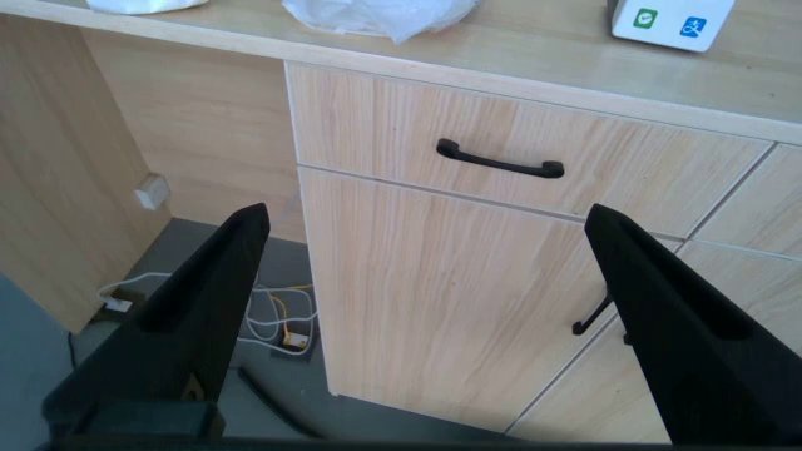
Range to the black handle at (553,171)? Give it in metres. 0.386
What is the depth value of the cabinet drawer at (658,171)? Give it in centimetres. 37.8
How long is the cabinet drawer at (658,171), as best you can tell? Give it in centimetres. 41.3
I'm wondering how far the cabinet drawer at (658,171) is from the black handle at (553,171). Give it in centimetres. 9.4
